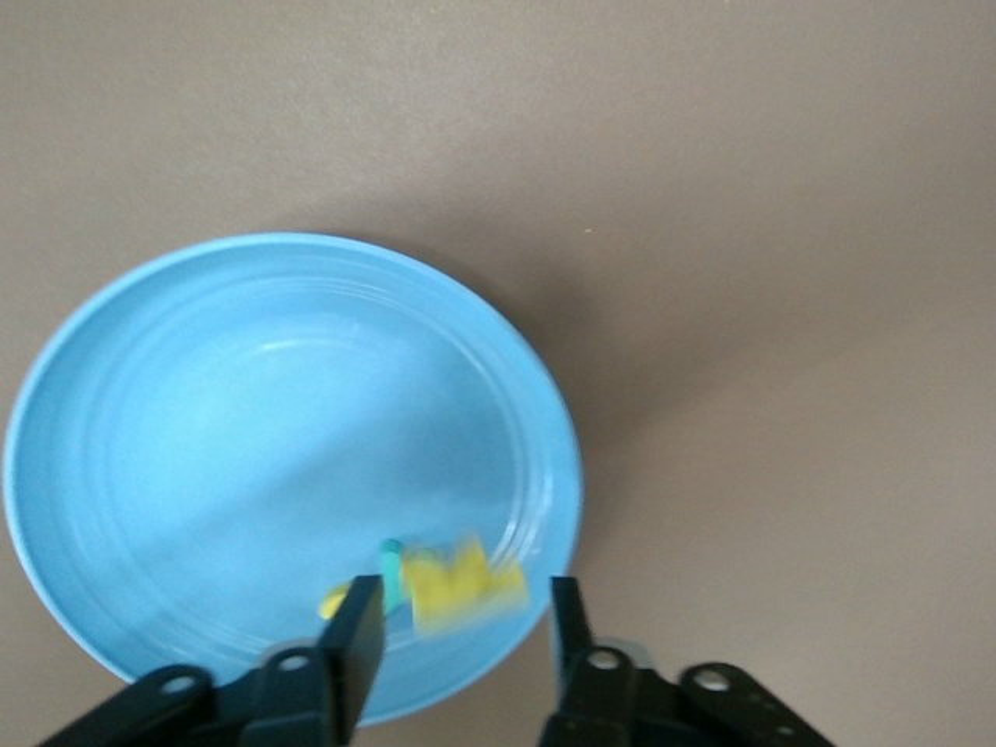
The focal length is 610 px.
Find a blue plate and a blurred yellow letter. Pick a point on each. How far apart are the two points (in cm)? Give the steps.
Blue plate: at (234, 420), depth ~ 22.3 cm
Blurred yellow letter: at (452, 584), depth ~ 24.0 cm
Gap across the image ~ 10.3 cm
Depth gap = 24.0 - 22.3 = 1.7 cm
Distance = sqrt(gap across the image**2 + depth gap**2) = sqrt(10.3**2 + 1.7**2) = 10.4 cm
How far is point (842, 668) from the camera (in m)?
0.305
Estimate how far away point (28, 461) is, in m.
0.200
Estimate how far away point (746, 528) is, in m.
0.274
